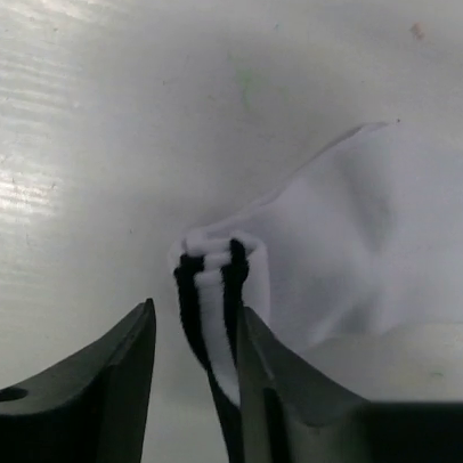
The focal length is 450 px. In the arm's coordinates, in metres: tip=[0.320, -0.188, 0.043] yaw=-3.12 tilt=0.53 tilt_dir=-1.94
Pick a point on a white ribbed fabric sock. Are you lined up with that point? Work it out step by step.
White ribbed fabric sock: at (396, 229)
Where the gripper would land: (188, 292)
Error right in the picture ≈ 0.089 m
Error up in the picture ≈ 0.015 m
Picture right, in the arm's axes = (cos(yaw), sin(yaw)) = (cos(-3.12), sin(-3.12)) = (-1.000, -0.022)
Picture up, in the arm's axes = (-sin(yaw), cos(yaw)) = (0.022, -1.000)
Move = error right · picture right + error up · picture up = 0.089 · (-1.000, -0.022) + 0.015 · (0.022, -1.000) = (-0.089, -0.017) m
Target = tip + move = (0.320, -0.188) + (-0.089, -0.017) = (0.231, -0.205) m
Distance to move = √((-0.089)² + (-0.017)²) = 0.091 m
Lined up (within 0.02 m)? 0.091 ≥ 0.02, so no
